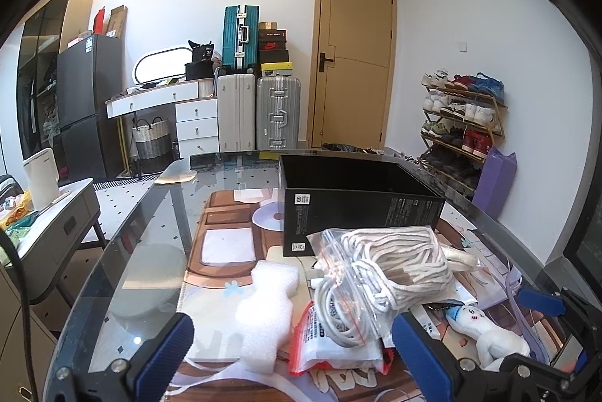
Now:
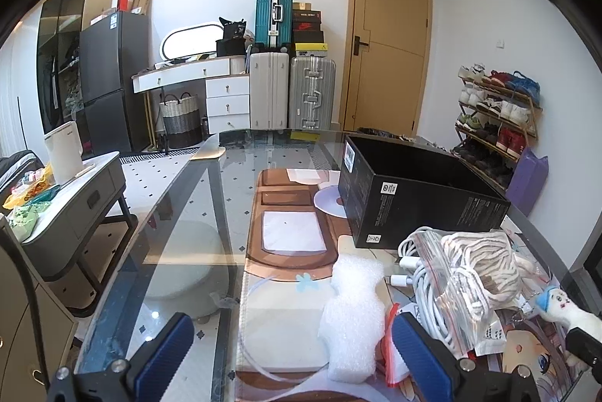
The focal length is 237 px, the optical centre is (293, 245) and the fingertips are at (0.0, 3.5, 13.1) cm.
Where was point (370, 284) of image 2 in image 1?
[281, 285]
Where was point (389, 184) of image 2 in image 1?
[302, 195]
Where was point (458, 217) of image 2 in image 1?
[385, 220]
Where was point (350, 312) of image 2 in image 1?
[259, 310]
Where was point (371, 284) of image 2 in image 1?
[283, 286]
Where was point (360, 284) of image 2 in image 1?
[271, 286]
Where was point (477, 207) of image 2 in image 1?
[404, 207]
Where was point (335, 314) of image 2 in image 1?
[245, 311]
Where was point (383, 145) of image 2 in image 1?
[310, 161]
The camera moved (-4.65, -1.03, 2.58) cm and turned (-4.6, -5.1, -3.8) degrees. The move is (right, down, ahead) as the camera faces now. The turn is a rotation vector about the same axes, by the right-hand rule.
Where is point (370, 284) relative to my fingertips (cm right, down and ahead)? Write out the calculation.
In image 1: (281, 285)
Lens distortion: small
Without the rotation = (281, 285) rotated by (4.6, 5.1, 3.8) degrees = (300, 265)
Shift in x = 300 - 370 = -70 px
Pixels from centre = 300 - 293 = 7 px
Depth = (focal length * move right - pixels from centre * move ahead) / shift = (237 * (-4.65) - 7 * 2.58) / (-70) = (-1102.05 - 18.06) / (-70) = -1120.11 / (-70) = 16.0 cm
Right of the camera ~ 5.4 cm
Down from the camera ~ 2.8 cm
Offset = (right, down, depth) - fingertips = (5.4, 2.8, 16.0) - (0.0, 3.5, 13.1) = (5.4, -0.7, 2.9) cm
Between the fingers? no
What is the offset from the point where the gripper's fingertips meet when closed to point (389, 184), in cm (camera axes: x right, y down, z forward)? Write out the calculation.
In image 1: (302, 195)
Lens distortion: too large to triangulate
Depth ~ 17.0 cm
Right of the camera ~ 7.5 cm
Down from the camera ~ -4.7 cm
Offset = (right, down, depth) - fingertips = (7.5, -4.7, 17.0) - (0.0, 3.5, 13.1) = (7.5, -8.2, 3.9) cm
Between the fingers? no
